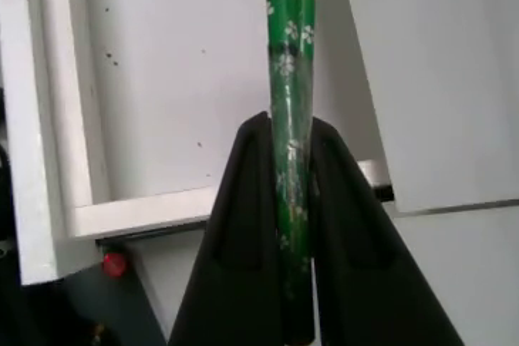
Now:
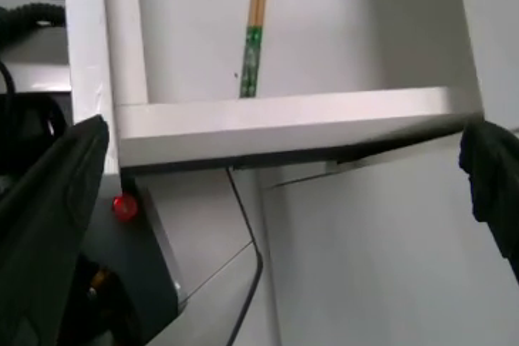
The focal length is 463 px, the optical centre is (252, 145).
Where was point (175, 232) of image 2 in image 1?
[162, 280]
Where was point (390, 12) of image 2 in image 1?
[341, 70]
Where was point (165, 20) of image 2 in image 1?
[131, 99]
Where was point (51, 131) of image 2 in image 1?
hidden
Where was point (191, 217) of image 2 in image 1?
[177, 268]
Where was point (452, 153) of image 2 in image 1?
hidden
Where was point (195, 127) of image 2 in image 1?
[136, 221]
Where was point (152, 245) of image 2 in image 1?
[142, 298]
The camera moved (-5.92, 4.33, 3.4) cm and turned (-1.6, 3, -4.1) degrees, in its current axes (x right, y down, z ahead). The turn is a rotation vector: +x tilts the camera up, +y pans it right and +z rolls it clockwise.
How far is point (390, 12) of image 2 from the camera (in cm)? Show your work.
Same point in image 1: (341, 70)
Lens distortion: small
With the camera's turn undone = (341, 70) rotated by (1.6, -3, 4.1) degrees = (322, 63)
Parallax in x = 322 − 390 = -68 px
Pixels from centre = 322 − 252 = 70 px
Depth = (focal length × move right − pixels from centre × move ahead) ÷ parallax = (463 × (-5.92) − 70 × 3.4) ÷ (-68) = (-2740.96 − 238) ÷ (-68) = -2978.96 ÷ (-68) = 43.8 cm
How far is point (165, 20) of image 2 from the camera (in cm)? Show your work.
Same point in image 1: (131, 99)
Lens distortion: small
With the camera's turn undone = (131, 99) rotated by (1.6, -3, 4.1) degrees = (108, 76)
Parallax in x = 108 − 165 = -57 px
Pixels from centre = 108 − 252 = -144 px
Depth = (focal length × move right − pixels from centre × move ahead) ÷ parallax = (463 × (-5.92) − (-144) × 3.4) ÷ (-57) = (-2740.96 − (-489.6)) ÷ (-57) = -2251.36 ÷ (-57) = 39.5 cm
